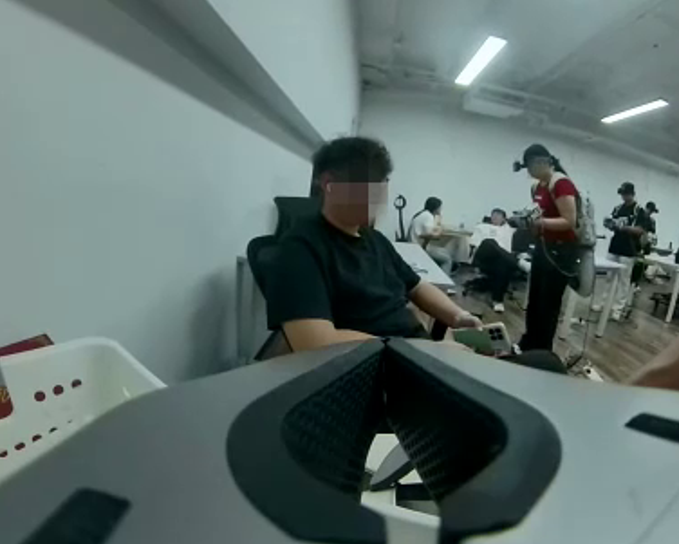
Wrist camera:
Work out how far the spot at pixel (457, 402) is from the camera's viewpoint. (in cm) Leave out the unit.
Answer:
7.3
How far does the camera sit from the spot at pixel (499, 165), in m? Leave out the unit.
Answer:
3.781
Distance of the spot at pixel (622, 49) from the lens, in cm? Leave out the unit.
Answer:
142.6
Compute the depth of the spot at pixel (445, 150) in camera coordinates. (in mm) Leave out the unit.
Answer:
3849
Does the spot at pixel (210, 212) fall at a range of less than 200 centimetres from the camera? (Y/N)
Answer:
Y
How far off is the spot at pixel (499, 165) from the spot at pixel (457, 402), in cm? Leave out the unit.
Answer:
485.7
